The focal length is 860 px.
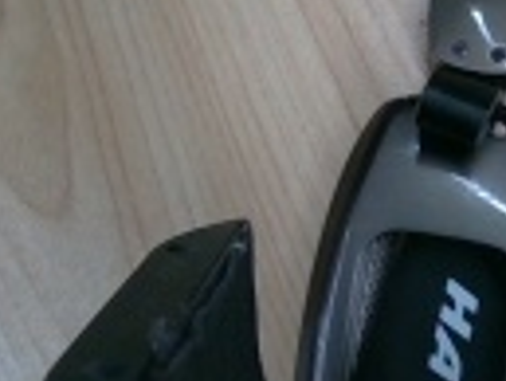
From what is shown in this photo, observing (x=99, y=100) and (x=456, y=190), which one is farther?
(x=99, y=100)

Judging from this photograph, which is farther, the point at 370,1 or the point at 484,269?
the point at 370,1

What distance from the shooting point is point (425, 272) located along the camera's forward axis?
0.435ft

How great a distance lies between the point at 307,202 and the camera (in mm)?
155

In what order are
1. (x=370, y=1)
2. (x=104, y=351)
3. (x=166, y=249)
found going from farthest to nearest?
(x=370, y=1) > (x=166, y=249) > (x=104, y=351)

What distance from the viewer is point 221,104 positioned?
16.2 centimetres

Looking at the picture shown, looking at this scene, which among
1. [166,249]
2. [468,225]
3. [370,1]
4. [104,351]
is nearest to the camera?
[104,351]

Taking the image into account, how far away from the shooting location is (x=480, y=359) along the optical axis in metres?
0.128

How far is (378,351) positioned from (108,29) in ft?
0.263

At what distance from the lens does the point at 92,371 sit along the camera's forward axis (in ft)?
0.235

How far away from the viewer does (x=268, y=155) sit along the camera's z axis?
0.519 ft

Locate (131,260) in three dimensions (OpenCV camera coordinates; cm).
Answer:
(-2.1, 1.3, 16.0)

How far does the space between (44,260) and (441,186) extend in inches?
2.92

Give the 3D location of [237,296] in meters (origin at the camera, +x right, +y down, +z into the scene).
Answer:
(-0.001, 0.011, 0.091)

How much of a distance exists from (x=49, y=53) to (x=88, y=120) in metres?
0.015

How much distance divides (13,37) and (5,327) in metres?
0.054

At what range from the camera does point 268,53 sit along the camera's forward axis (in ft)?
0.530

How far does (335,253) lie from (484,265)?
0.024 meters

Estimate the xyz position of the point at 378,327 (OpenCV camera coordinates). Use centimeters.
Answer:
(2.0, 2.2, 13.4)

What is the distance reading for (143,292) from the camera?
0.085 meters

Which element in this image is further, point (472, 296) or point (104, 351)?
point (472, 296)

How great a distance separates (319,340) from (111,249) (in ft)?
0.152

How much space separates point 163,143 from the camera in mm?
163
